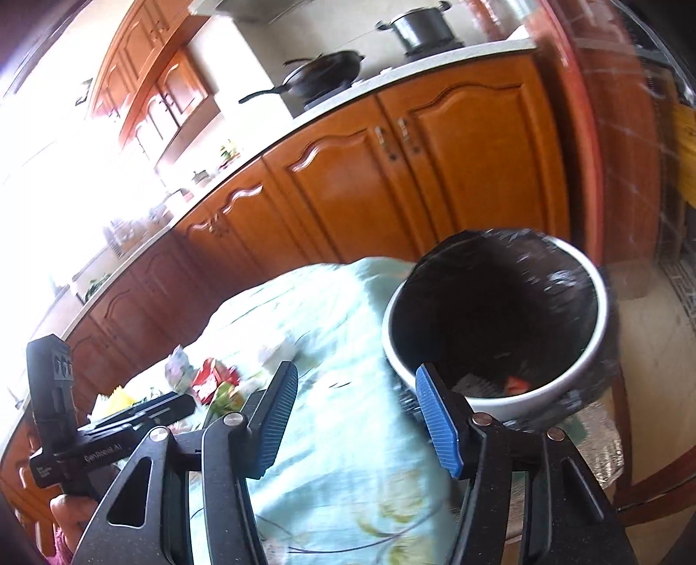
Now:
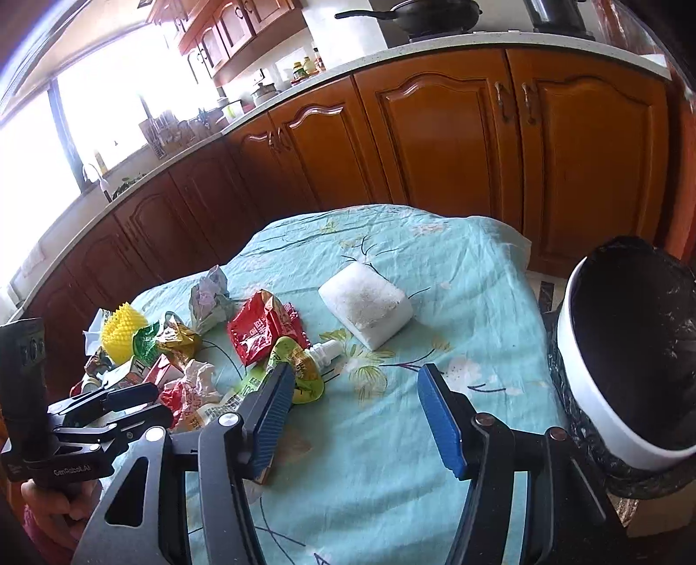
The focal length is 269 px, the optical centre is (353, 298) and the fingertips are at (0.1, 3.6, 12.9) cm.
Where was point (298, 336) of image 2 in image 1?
[234, 381]
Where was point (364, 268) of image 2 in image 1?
[278, 325]
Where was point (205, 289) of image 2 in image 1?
[173, 364]
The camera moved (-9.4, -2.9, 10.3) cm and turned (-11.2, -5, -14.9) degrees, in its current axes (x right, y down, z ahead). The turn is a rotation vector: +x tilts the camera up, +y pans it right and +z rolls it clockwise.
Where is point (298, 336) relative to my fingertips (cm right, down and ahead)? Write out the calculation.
Match in image 1: (234, 381)
Lens distortion: too large to triangulate
Depth: about 23.7 cm
Right of the camera: about -4.9 cm
Down from the camera: about 3.5 cm
Offset = (right, down, depth) - fingertips = (-4.9, 3.5, 23.7) - (0.1, 3.6, 12.9) = (-5.0, -0.1, 10.8) cm
Between the fingers? no
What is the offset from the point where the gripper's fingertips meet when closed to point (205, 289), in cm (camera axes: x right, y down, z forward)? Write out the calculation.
Match in image 1: (173, 364)
Lens distortion: too large to triangulate
Depth: about 28.1 cm
Right of the camera: about -17.3 cm
Down from the camera: about -1.1 cm
Offset = (right, down, depth) - fingertips = (-17.3, -1.1, 28.1) - (0.1, 3.6, 12.9) = (-17.4, -4.7, 15.2) cm
Between the fingers? no
